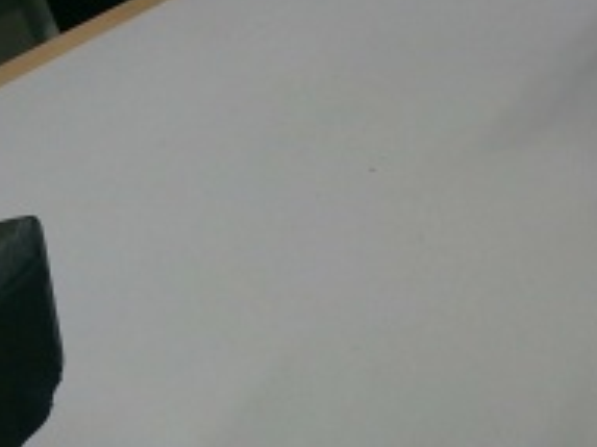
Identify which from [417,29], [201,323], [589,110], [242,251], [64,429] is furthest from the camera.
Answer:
[417,29]

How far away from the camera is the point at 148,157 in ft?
1.140

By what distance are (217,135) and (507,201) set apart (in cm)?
15.5

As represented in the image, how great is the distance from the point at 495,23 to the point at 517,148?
13.9 cm

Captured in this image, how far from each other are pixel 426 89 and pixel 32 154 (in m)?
0.213

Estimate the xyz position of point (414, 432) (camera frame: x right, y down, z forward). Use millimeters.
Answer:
(33, 59, 187)

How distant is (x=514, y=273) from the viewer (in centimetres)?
23.2

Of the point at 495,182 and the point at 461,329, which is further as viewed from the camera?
the point at 495,182

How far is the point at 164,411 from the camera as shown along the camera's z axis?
0.211m

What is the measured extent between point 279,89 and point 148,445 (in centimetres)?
23.3

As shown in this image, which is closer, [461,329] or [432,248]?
[461,329]

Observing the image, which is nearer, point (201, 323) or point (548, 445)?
point (548, 445)

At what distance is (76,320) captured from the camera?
0.838 feet

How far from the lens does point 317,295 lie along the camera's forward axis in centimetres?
24.1

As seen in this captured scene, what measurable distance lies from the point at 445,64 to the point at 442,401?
0.228 metres

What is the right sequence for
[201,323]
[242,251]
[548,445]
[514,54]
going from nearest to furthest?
[548,445], [201,323], [242,251], [514,54]

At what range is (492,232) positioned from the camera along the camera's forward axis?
0.826 feet

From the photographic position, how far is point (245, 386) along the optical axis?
0.699ft

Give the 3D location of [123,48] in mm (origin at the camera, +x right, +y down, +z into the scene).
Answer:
(-119, -119, 480)

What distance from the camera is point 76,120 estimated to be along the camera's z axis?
1.312ft

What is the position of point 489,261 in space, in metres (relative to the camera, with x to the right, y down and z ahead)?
(0.068, 0.014, 0.240)

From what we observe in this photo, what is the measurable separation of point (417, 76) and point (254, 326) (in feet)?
0.624

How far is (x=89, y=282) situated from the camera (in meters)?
0.273
